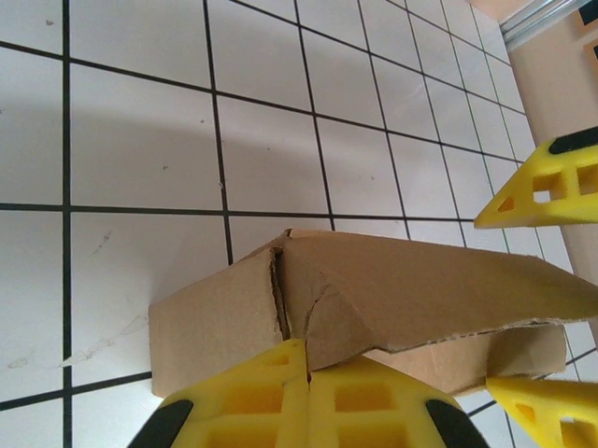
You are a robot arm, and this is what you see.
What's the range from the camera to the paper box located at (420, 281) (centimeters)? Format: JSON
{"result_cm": 10.2}
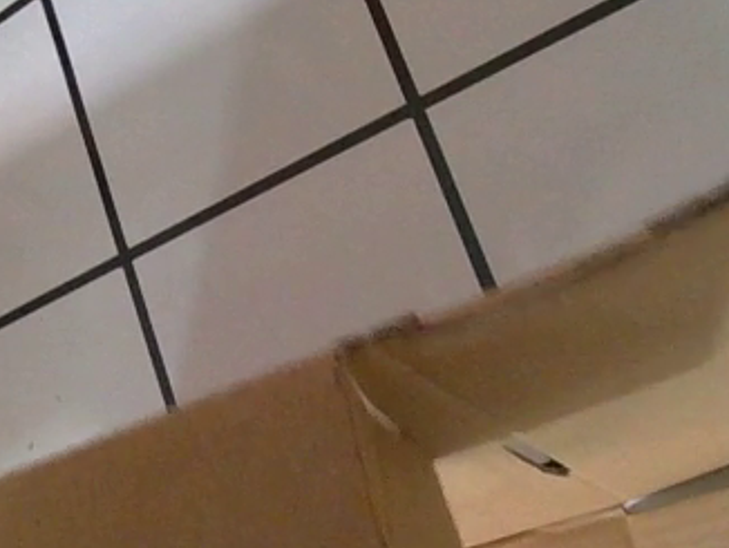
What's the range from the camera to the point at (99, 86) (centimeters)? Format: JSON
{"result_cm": 27.9}
